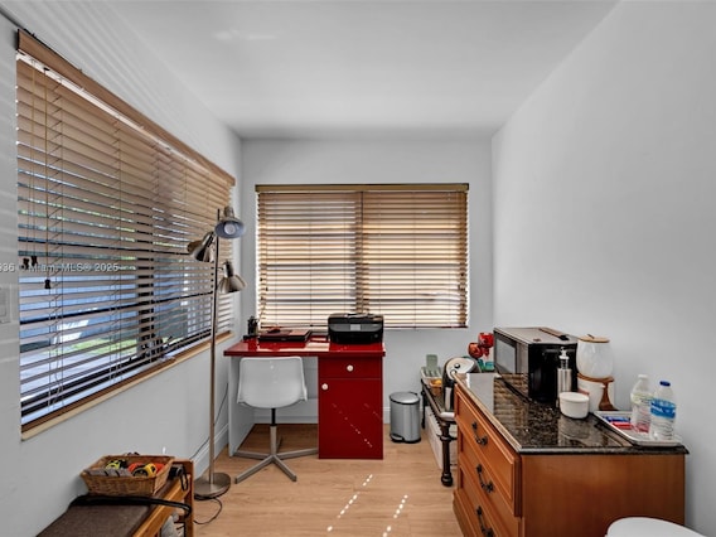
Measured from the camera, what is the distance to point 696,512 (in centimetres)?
135

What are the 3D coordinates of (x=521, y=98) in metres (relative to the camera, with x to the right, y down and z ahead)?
(1.09, -1.14, 2.75)

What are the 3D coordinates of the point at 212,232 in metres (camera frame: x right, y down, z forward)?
(-0.87, -0.21, 2.46)

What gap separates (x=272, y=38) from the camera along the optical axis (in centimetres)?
201

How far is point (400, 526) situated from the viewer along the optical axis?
2200 mm

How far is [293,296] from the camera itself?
368 centimetres

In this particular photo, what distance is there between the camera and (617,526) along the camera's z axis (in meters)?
1.20

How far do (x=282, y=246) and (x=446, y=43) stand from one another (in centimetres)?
217

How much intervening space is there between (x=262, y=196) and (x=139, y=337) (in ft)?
6.33

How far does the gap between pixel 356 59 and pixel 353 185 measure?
4.81ft

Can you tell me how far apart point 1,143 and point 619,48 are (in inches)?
92.3

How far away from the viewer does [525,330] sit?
2174mm

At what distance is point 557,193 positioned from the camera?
2368 millimetres

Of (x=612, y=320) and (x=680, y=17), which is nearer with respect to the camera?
(x=680, y=17)

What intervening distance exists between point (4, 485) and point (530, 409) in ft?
6.07

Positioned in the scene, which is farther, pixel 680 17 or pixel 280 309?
pixel 280 309

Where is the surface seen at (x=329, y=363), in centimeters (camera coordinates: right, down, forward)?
(-20, 69, 297)

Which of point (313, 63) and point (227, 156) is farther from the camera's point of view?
point (227, 156)

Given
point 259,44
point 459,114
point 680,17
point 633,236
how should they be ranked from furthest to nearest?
point 459,114 → point 259,44 → point 633,236 → point 680,17

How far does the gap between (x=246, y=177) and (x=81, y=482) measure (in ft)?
8.61

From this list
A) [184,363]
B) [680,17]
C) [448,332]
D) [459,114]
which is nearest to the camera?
[680,17]

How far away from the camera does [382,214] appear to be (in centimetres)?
364

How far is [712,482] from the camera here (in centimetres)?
129
